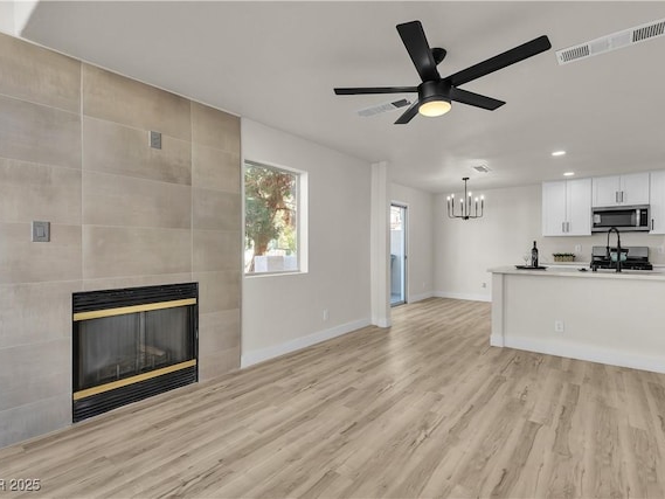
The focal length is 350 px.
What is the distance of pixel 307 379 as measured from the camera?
11.0ft

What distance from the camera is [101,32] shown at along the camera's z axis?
224 cm

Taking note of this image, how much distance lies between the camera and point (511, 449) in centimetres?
215

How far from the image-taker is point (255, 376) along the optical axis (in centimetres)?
343

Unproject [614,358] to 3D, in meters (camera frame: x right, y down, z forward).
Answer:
(3.08, 1.19, 3.64)

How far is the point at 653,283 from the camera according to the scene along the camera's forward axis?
3453 mm

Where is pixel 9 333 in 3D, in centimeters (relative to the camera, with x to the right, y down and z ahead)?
(-207, 54, 233)

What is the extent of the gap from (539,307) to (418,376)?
1.94m

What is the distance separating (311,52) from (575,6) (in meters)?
1.57

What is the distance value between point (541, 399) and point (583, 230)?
4898 millimetres

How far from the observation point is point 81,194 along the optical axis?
2615 mm

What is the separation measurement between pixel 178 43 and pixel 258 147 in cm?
155

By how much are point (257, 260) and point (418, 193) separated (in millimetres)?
5117

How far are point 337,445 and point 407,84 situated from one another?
9.08 ft

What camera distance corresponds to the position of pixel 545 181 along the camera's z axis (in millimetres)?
6726

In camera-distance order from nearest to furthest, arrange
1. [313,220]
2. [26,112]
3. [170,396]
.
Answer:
[26,112] → [170,396] → [313,220]

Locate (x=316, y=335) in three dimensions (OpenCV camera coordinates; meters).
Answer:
(-0.20, 1.13, 4.56)

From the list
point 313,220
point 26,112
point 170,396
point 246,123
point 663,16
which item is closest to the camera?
point 663,16

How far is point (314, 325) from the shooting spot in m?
4.56

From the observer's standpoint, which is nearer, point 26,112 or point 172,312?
point 26,112

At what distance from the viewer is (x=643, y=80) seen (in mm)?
2622

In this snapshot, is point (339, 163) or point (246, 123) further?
point (339, 163)
